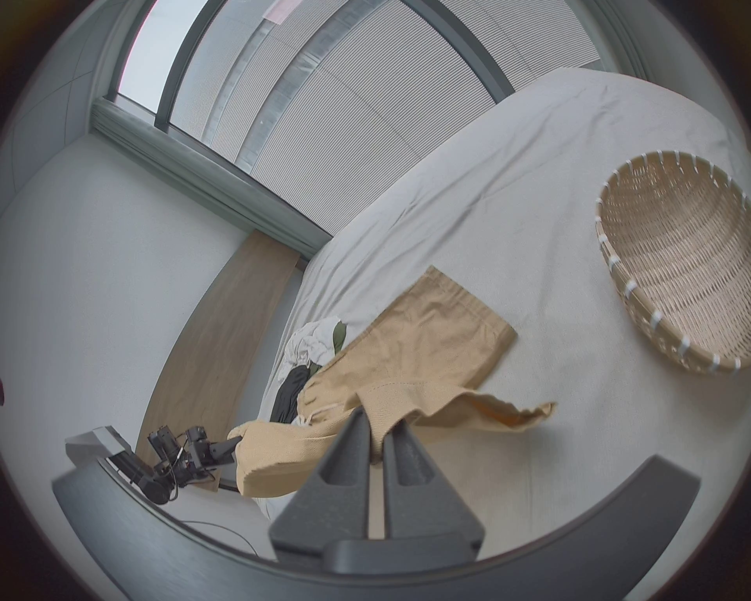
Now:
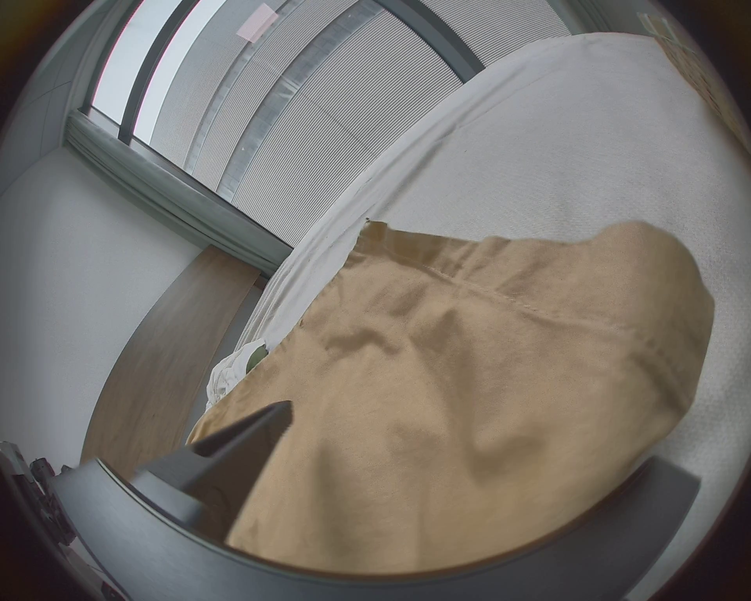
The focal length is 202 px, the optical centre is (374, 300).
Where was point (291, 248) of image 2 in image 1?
[328, 234]
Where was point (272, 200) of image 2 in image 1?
[314, 193]
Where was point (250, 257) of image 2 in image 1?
[292, 242]
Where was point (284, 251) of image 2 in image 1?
[320, 235]
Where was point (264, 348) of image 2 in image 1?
[342, 323]
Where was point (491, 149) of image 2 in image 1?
[493, 239]
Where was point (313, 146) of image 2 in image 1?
[355, 149]
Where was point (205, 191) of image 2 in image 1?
[250, 181]
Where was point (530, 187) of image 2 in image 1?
[498, 275]
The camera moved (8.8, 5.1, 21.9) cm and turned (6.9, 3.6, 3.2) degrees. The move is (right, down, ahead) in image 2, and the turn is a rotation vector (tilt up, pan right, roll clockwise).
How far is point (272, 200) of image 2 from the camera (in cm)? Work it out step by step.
Same point in image 1: (314, 193)
Lens distortion: too large to triangulate
Depth ≈ 102.1 cm
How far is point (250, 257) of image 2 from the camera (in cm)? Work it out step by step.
Same point in image 1: (292, 242)
Lens distortion: too large to triangulate
Depth ≈ 112.4 cm
